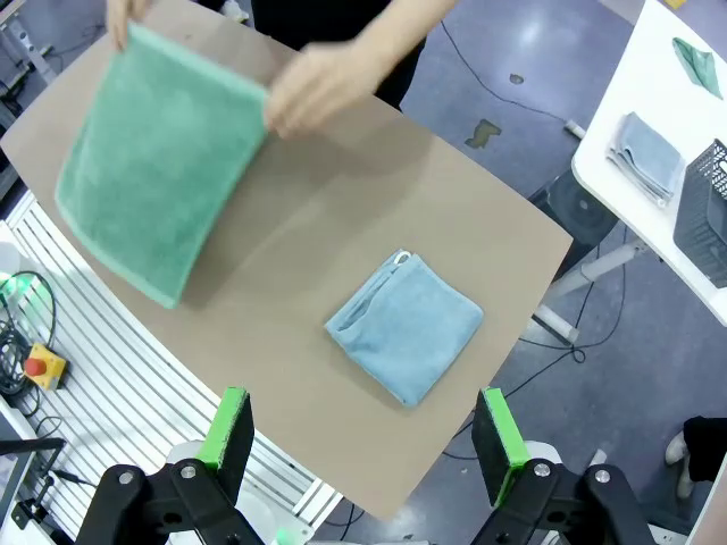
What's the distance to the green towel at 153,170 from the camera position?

Looks like 520 mm.

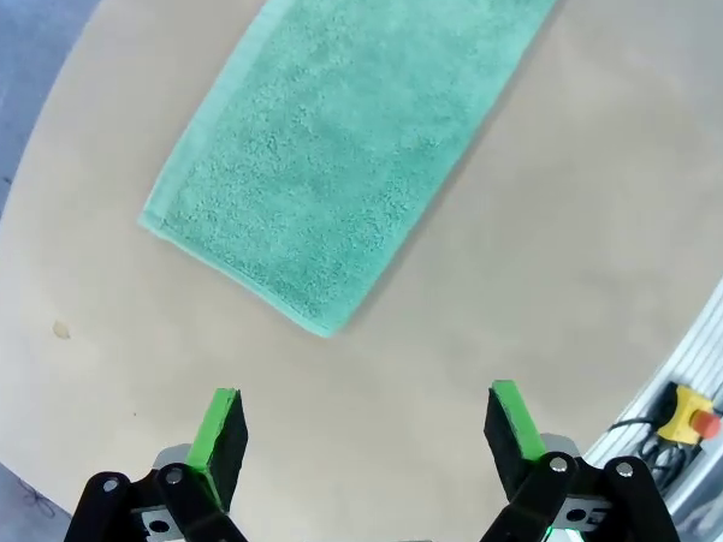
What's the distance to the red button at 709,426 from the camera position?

Looks like 450 mm.

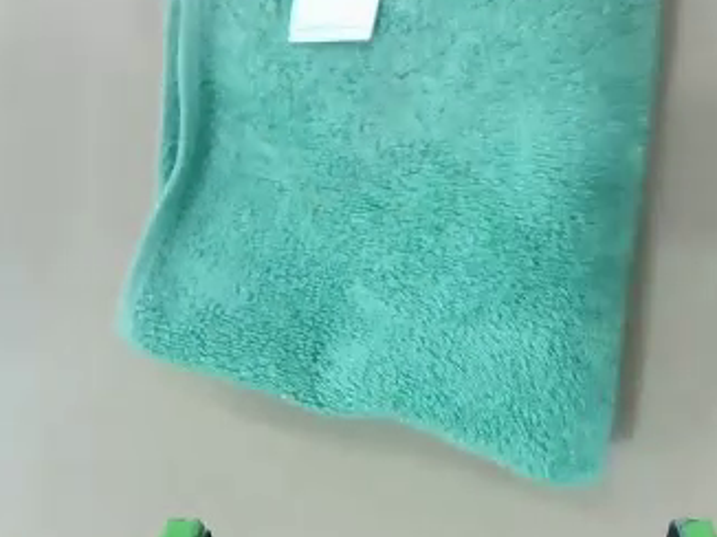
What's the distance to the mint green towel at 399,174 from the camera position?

Looks like 247 mm.

